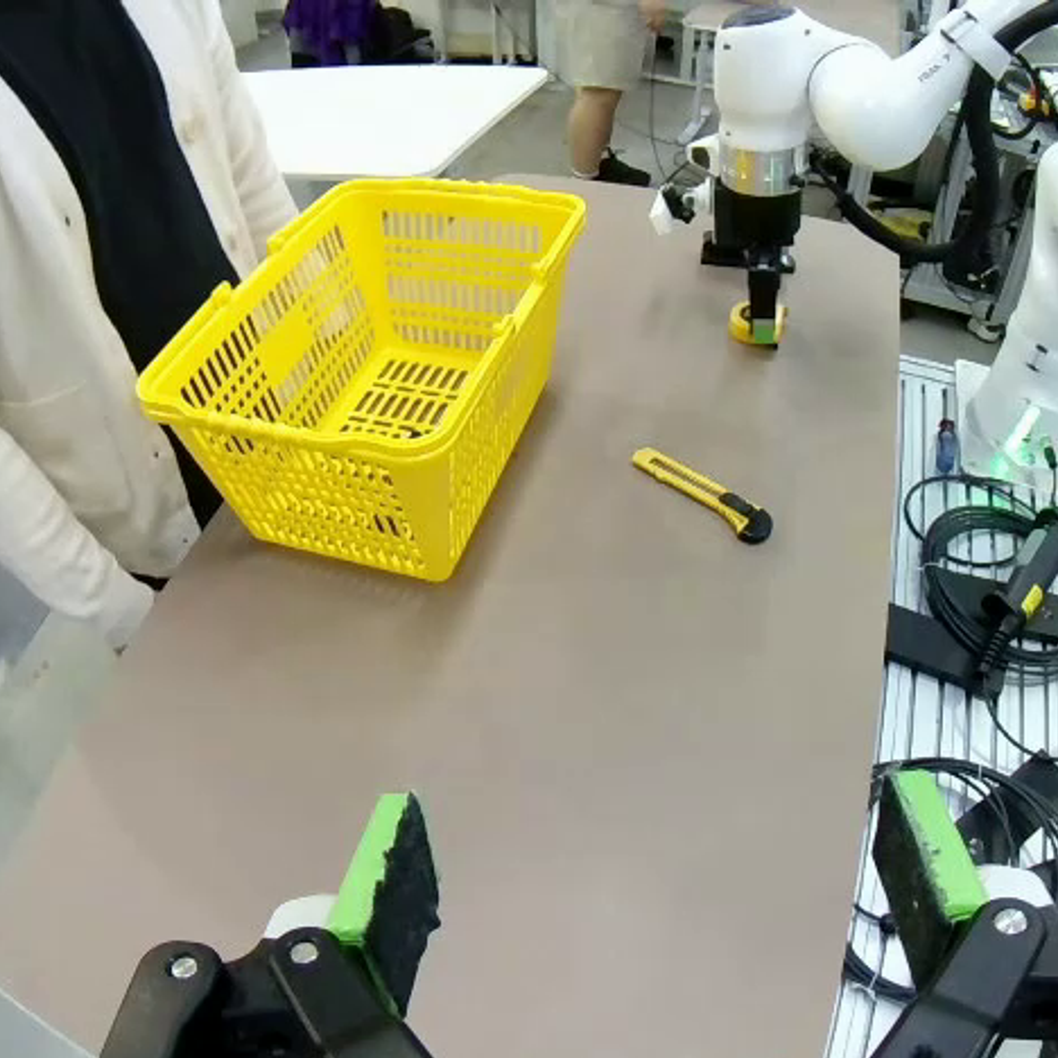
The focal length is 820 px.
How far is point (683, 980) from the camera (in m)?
0.465
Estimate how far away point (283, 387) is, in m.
0.679
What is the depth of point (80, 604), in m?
0.603
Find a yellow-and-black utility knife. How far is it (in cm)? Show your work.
Location: (747, 518)
Edges: (633, 456), (770, 535)
Size in pixels = sqrt((770 - 633)^2 + (535 - 456)^2) = 158 px
True size: about 14.5 cm
Distance from the camera = focal length * true size / size in pixels = 820 * 14.5 / 158 = 75.3 cm
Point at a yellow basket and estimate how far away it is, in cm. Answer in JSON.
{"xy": [353, 389], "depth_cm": 78.2}
